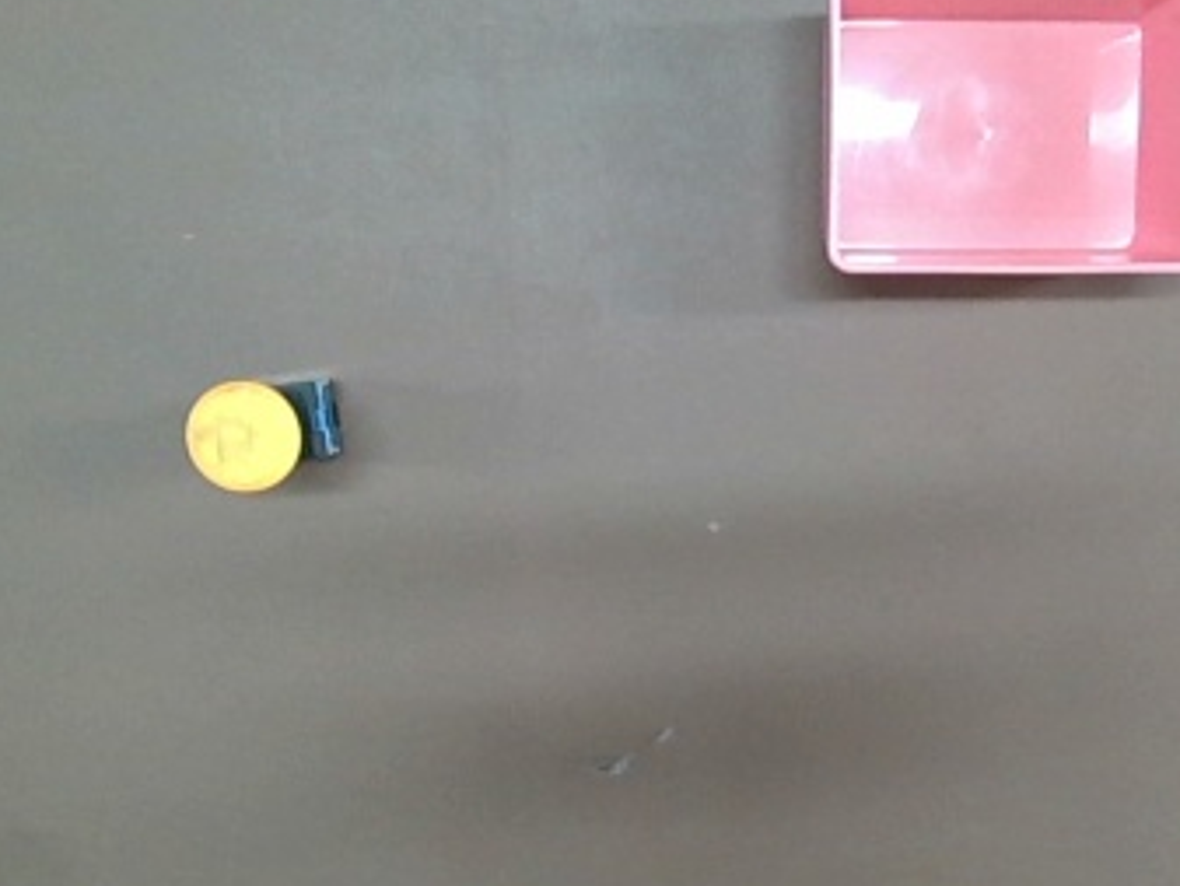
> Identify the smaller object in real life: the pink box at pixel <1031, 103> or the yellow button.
yellow button
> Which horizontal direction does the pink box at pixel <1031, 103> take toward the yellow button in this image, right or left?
left
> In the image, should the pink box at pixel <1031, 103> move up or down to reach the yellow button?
down
